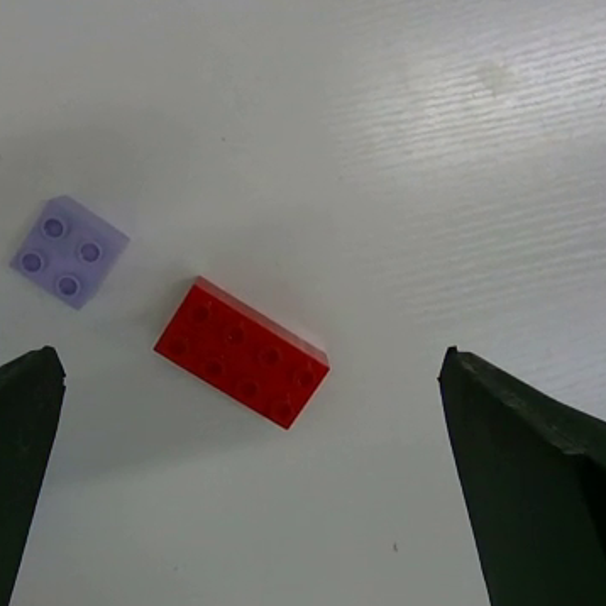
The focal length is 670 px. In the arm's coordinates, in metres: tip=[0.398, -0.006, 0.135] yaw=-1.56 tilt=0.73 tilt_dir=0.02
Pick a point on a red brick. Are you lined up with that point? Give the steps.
Red brick: at (241, 352)
Going straight down, the gripper lands at: (263, 285)
Offset right in the picture: about -0.009 m
Offset up in the picture: about -0.024 m
Picture right, in the arm's axes = (cos(yaw), sin(yaw)) = (cos(-1.56), sin(-1.56)) = (0.011, -1.000)
Picture up, in the arm's axes = (-sin(yaw), cos(yaw)) = (1.000, 0.011)
Move = offset right * picture right + offset up * picture up = -0.009 * (0.011, -1.000) + (-0.024) * (1.000, 0.011) = (-0.024, 0.009) m
Goal = tip + move = (0.398, -0.006) + (-0.024, 0.009) = (0.374, 0.003) m
Distance to move = sqrt((-0.024)^2 + 0.009^2) = 0.026 m
Lined up (within 0.02 m)? 0.026 >= 0.02, so no
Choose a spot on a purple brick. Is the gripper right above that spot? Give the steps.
Purple brick: at (70, 251)
Going straight down, the gripper lands at: (263, 285)
Offset right in the picture: about -0.073 m
Offset up in the picture: about 0.017 m
Picture right, in the arm's axes = (cos(yaw), sin(yaw)) = (cos(-1.56), sin(-1.56)) = (0.011, -1.000)
Picture up, in the arm's axes = (-sin(yaw), cos(yaw)) = (1.000, 0.011)
Move = offset right * picture right + offset up * picture up = -0.073 * (0.011, -1.000) + 0.017 * (1.000, 0.011) = (0.016, 0.073) m
Goal = tip + move = (0.398, -0.006) + (0.016, 0.073) = (0.414, 0.067) m
Distance to move = sqrt(0.016^2 + 0.073^2) = 0.075 m
Lined up (within 0.02 m)? 0.075 >= 0.02, so no
